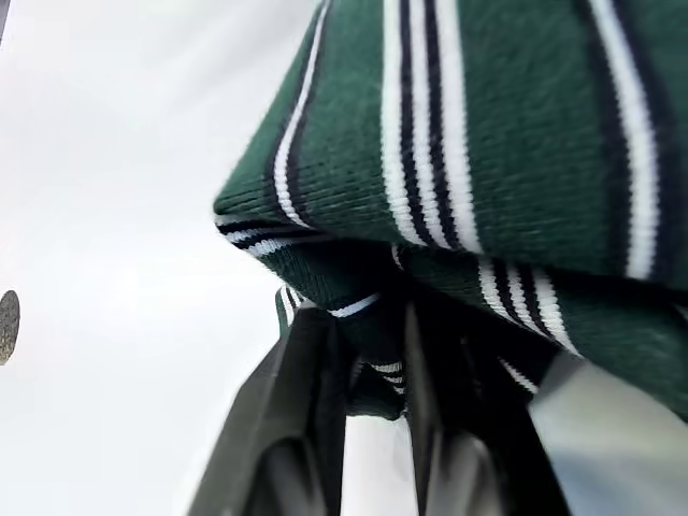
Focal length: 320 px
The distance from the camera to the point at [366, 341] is 0.072 m.
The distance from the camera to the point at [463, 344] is 0.063 m.
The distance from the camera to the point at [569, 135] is 0.041 m.
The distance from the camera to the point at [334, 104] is 0.056 m.
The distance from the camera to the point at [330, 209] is 0.055 m.
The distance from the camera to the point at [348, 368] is 0.079 m.
